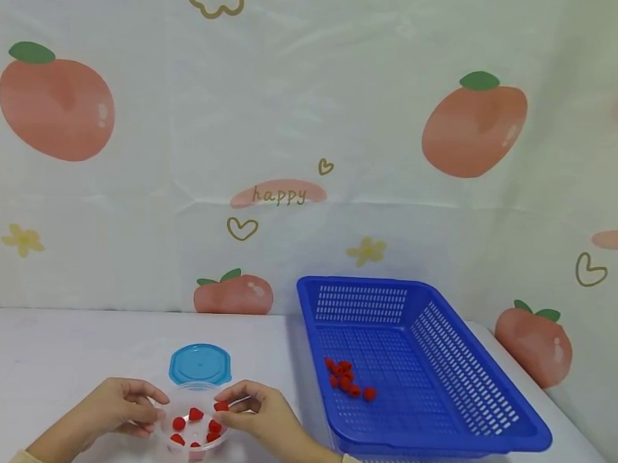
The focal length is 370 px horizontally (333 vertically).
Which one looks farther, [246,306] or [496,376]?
[246,306]

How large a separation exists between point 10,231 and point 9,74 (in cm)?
28.1

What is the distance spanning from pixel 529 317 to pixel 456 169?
0.336 m

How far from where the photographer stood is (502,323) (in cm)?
79.7

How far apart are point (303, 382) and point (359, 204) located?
0.346 m

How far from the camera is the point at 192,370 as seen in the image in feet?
1.892

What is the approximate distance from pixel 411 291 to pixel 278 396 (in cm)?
39.7

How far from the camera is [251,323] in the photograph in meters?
0.702

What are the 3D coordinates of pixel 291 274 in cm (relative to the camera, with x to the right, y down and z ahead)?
(-3.4, 9.1, 69.9)

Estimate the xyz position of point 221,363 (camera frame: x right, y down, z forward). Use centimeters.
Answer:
(-14.6, 24.8, 59.7)

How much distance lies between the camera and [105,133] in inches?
19.47

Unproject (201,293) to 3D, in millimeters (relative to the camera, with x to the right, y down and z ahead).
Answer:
(-208, 134, 684)

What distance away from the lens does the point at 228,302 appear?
0.702 metres

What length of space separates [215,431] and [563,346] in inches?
22.52

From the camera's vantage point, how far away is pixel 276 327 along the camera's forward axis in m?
0.707

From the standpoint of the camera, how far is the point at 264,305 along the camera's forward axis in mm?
722

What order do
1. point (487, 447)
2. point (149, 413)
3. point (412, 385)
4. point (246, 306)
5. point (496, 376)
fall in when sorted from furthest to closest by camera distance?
point (246, 306)
point (412, 385)
point (496, 376)
point (487, 447)
point (149, 413)

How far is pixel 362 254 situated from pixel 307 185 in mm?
191

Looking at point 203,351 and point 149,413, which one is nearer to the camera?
point 149,413

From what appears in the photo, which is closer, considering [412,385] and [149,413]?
[149,413]

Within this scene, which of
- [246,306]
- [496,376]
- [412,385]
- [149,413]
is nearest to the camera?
[149,413]

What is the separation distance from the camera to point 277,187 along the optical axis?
0.596 meters

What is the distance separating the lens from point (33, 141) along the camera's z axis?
0.473m
